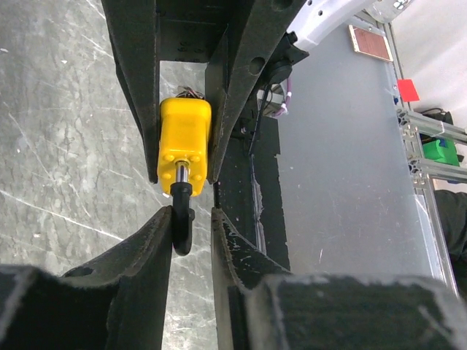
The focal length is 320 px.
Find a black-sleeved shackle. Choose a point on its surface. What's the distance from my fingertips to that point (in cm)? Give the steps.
Where the fingertips would meet: pixel (192, 214), depth ≈ 14.9 cm
Black-sleeved shackle: pixel (181, 228), depth ≈ 14.3 cm
Ahead = object depth - fingertip depth = 14.3 - 14.9 = -0.6 cm
Right of the fingertips ≈ -0.5 cm
Down from the fingertips ≈ 0.6 cm
Total distance = √(ahead² + right² + down²) = √((-0.6)² + (-0.5)² + 0.6²) = 1.0 cm
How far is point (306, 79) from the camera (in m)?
0.626
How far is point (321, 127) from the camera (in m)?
0.608
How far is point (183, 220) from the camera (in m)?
0.144
